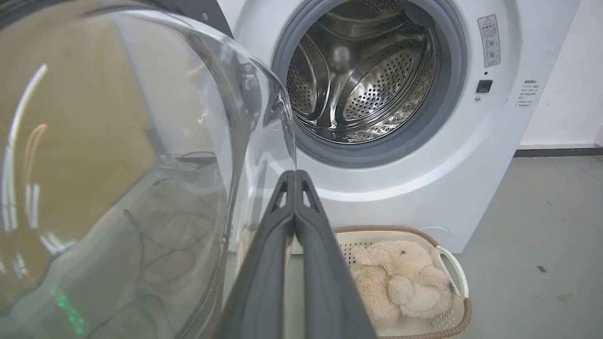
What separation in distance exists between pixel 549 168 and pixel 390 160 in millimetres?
1000

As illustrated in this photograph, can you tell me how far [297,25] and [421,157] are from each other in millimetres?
349

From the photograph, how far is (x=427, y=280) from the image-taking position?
454 mm

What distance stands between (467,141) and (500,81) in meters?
0.120

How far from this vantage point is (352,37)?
2.280ft

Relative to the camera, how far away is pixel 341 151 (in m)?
0.494

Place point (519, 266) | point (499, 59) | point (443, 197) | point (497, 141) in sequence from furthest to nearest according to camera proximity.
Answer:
point (519, 266) → point (443, 197) → point (497, 141) → point (499, 59)

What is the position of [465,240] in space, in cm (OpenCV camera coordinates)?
(43.2, 20.3, 59.0)

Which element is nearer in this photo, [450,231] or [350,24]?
[450,231]

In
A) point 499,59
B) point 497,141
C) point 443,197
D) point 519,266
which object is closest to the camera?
point 499,59

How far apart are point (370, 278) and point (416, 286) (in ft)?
0.297

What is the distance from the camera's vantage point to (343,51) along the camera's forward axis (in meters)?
0.727

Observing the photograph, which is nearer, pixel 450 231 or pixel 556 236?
pixel 450 231

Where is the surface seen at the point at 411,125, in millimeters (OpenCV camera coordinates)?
(223, -74, 458)

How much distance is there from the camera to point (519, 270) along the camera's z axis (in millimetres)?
595

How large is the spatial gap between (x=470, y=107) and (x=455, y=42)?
0.125 metres

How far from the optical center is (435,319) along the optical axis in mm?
437

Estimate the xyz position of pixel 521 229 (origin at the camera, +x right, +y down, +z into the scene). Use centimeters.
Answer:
(70.9, 21.3, 70.4)

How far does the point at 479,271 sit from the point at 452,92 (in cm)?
51.8

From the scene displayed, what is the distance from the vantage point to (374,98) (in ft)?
2.466

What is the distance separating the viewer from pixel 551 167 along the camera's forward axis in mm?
947

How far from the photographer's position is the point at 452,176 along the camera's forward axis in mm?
479

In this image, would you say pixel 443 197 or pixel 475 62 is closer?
pixel 475 62
